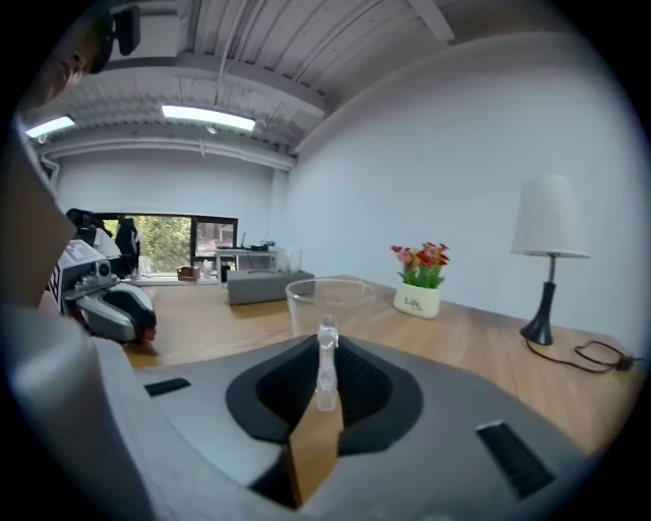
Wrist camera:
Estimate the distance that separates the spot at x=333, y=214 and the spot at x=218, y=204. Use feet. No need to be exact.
~8 ft
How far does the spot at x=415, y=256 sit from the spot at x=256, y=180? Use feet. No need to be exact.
~12 ft
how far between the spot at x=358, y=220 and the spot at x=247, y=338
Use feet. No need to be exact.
~4 ft
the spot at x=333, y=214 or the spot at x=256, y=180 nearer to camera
the spot at x=333, y=214
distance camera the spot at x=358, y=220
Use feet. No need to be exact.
~5 ft
